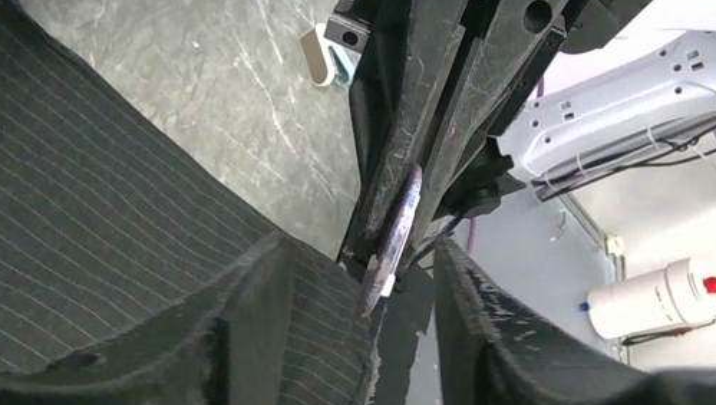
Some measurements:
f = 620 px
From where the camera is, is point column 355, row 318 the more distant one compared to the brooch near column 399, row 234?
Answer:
Yes.
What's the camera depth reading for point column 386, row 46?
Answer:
19.4 centimetres.
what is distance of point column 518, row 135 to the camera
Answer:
54.3 centimetres.
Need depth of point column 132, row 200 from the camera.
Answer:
44.0 centimetres.
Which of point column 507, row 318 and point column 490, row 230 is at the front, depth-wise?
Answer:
Point column 507, row 318.
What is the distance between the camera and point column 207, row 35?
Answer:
55.5 centimetres.
